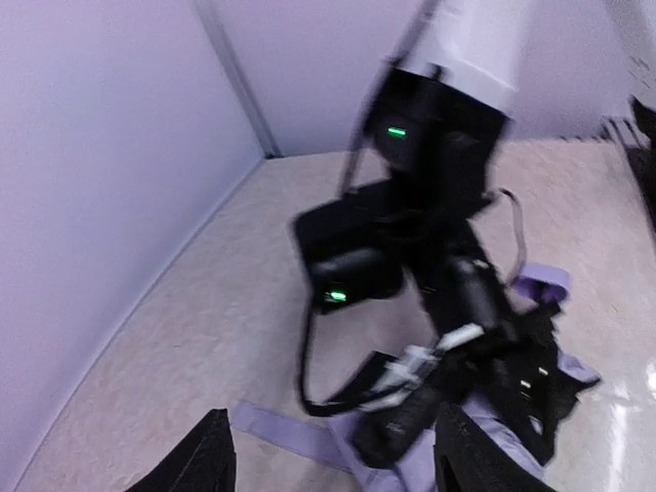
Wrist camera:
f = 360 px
Q1. From the wrist cam's point of view, where is the loose lavender strap at (282, 432) relative to the gripper's aim, horizontally and vertically? A rough figure will do.
A1. 44 mm left, then 201 mm down.

Q2. how much further does the gripper need to advance to be level with the loose lavender strap at (282, 432)
A rough figure will do.
A2. Around 136 mm.

